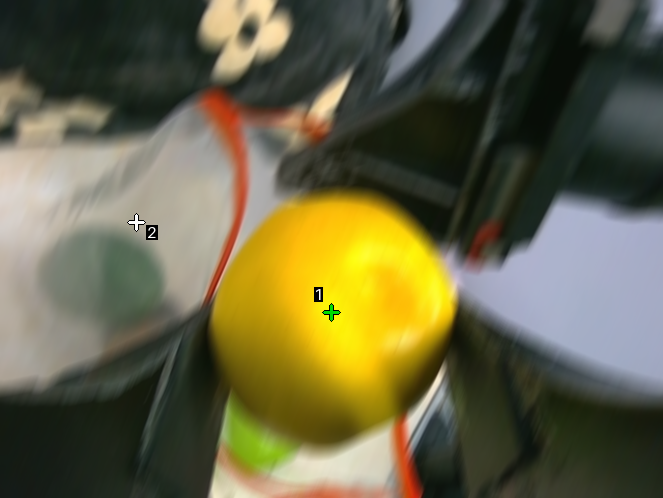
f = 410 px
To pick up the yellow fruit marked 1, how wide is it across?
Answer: 65 mm
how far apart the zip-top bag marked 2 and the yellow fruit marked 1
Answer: 378 mm
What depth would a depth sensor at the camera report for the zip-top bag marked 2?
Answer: 410 mm
